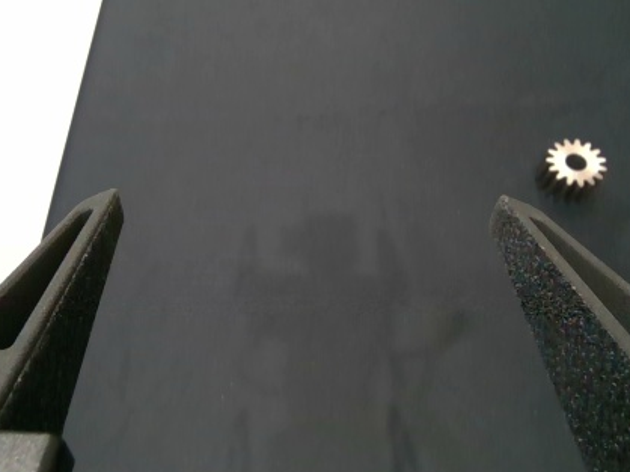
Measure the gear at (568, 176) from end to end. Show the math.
True size: about 4.4 cm
Opposite edges: (559, 195), (585, 144)
Size in pixels = sqrt((585 - 559)^2 + (195 - 144)^2) = 57 px
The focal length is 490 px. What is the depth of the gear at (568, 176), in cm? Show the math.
Depth = focal length * true size / size in pixels = 490 * 4.4 / 57 = 37.8 cm
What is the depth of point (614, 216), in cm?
37.6
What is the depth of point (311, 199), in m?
0.42
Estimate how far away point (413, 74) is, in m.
0.46
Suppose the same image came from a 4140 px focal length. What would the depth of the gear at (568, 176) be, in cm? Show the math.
Depth = focal length * true size / size in pixels = 4140 * 4.4 / 57 = 319.6 cm
